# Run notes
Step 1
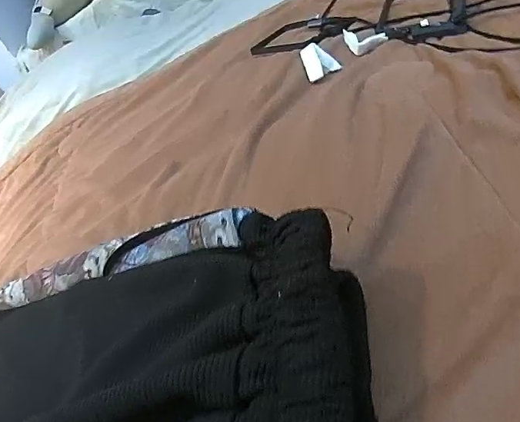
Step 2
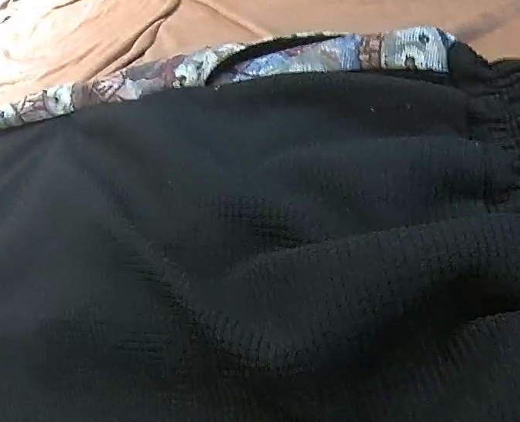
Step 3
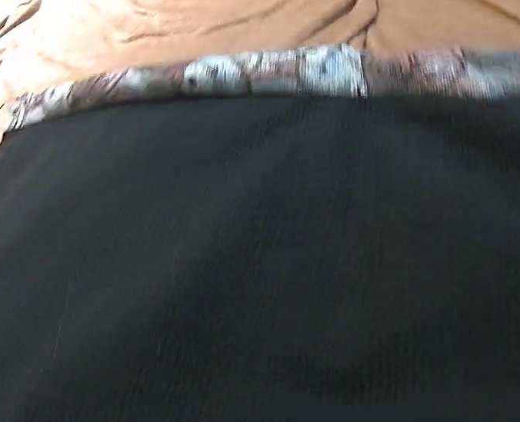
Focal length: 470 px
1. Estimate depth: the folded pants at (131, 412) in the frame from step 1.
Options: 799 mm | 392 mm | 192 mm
192 mm
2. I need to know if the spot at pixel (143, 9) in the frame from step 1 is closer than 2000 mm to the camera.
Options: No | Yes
Yes
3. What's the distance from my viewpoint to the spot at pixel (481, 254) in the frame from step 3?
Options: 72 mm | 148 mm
148 mm
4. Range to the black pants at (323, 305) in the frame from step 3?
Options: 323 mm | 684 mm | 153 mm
153 mm
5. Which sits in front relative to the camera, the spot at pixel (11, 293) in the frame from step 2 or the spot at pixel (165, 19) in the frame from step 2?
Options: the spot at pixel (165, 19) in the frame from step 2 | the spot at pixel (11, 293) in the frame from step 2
the spot at pixel (11, 293) in the frame from step 2
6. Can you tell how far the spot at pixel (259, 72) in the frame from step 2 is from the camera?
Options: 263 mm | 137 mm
263 mm
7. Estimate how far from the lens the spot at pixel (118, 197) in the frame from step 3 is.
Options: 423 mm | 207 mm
207 mm
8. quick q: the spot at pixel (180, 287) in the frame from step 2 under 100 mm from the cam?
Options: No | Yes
No
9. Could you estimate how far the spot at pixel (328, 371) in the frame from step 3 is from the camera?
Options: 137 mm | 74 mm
137 mm
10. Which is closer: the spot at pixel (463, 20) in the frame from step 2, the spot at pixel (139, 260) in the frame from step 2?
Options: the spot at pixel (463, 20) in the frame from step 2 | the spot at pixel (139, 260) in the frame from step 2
the spot at pixel (139, 260) in the frame from step 2
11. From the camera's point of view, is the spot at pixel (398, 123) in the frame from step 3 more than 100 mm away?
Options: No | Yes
Yes
